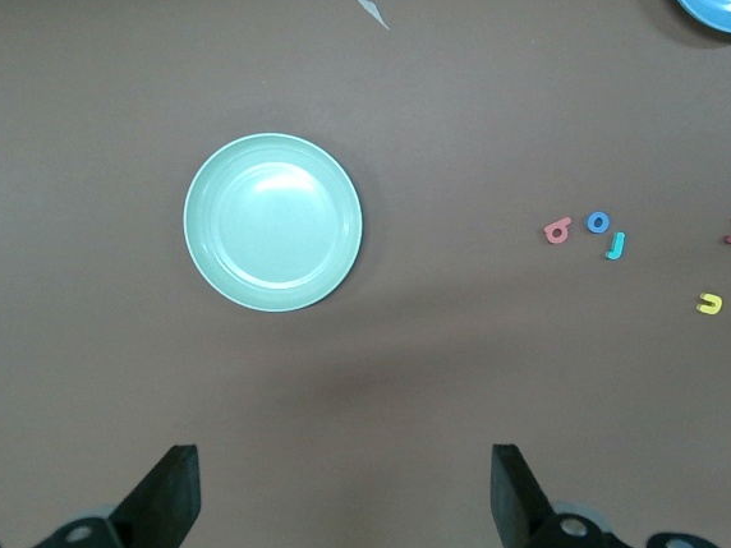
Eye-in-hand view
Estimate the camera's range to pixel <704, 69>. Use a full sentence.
Pixel <704, 69> sits 54.5 cm from the camera.

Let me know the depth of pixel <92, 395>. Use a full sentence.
Relative to the camera, pixel <92, 395> sits at a depth of 61.0 cm.

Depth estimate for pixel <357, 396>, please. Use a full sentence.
The estimated depth of pixel <357, 396> from the camera is 60.6 cm.

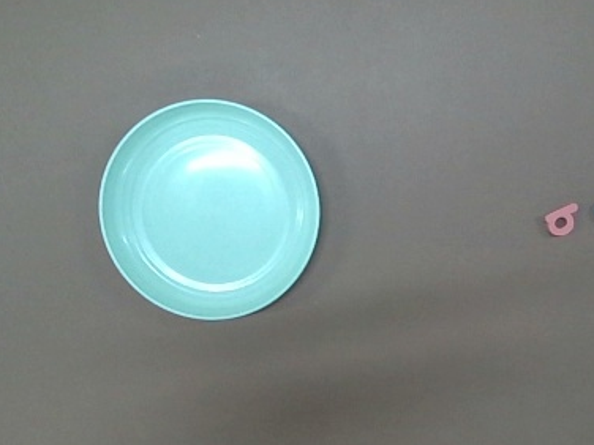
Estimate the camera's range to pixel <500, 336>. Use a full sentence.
Pixel <500, 336> sits 57.6 cm from the camera.

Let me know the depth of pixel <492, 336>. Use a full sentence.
Relative to the camera, pixel <492, 336> sits at a depth of 57.6 cm.

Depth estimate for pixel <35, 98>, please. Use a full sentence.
The estimated depth of pixel <35, 98> from the camera is 58.5 cm.

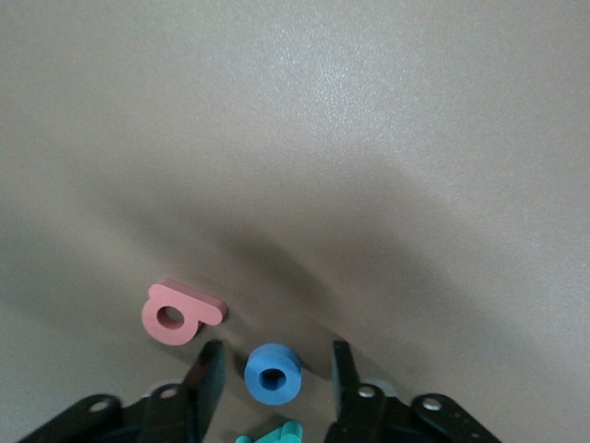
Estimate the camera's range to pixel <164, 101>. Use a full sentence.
Pixel <164, 101> sits 14.0 cm from the camera.

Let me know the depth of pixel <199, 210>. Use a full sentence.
Relative to the camera, pixel <199, 210> sits at a depth of 14.7 cm.

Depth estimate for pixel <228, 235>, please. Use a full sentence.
The estimated depth of pixel <228, 235> from the camera is 14.8 cm.

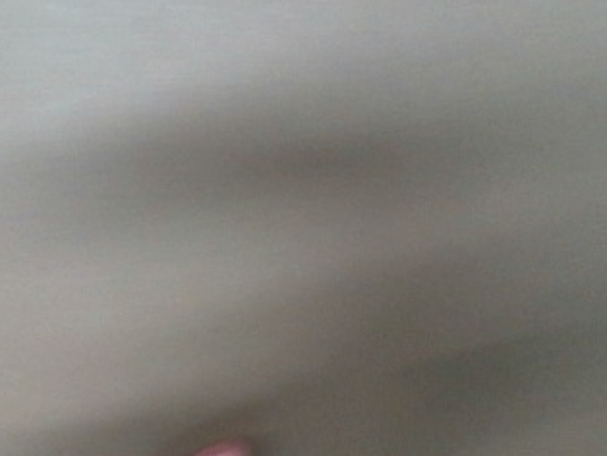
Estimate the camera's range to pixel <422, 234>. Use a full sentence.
Pixel <422, 234> sits 20.7 cm from the camera.

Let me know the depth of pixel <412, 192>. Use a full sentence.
Relative to the camera, pixel <412, 192> sits at a depth of 20.5 cm.

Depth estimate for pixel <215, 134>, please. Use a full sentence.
The estimated depth of pixel <215, 134> from the camera is 19.6 cm.

